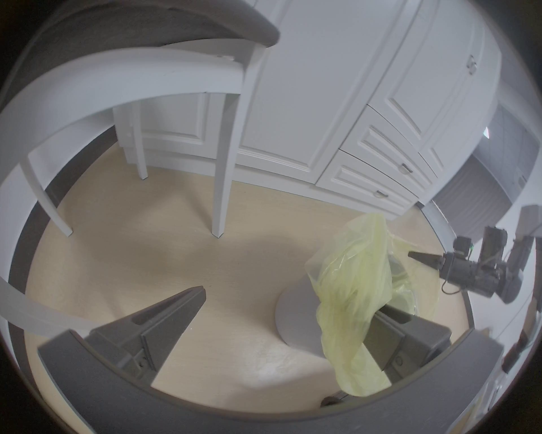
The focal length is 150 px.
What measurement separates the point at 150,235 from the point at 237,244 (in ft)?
0.804

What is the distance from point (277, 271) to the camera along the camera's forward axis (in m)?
0.397

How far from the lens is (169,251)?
0.324 meters

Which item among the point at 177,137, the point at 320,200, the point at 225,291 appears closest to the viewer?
the point at 225,291

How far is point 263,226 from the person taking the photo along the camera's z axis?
48.2 cm

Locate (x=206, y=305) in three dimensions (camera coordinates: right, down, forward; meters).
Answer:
(-0.144, 0.197, 0.284)

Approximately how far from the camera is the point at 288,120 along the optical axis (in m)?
0.391

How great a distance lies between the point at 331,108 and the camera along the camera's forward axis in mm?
359

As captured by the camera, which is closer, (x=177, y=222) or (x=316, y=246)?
(x=177, y=222)

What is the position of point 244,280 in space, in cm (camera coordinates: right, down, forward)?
(-6.6, 15.7, 35.1)

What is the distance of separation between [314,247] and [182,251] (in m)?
0.413

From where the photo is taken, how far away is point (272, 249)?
1.439ft

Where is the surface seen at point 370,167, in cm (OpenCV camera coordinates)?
(42.4, -21.4, 52.8)

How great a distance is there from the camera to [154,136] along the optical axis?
364mm

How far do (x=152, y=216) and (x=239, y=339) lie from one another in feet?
1.315

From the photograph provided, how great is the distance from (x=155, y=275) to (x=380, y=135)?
2.673 feet

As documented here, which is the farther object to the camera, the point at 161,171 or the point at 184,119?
the point at 161,171

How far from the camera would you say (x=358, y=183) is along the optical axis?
0.597 m

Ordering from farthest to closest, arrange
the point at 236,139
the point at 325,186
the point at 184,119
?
1. the point at 325,186
2. the point at 184,119
3. the point at 236,139

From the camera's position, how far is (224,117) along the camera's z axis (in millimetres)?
175

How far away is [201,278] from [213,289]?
0.039m

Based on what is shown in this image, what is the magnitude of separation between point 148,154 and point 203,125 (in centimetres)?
25.3

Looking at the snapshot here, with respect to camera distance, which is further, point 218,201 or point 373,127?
point 373,127
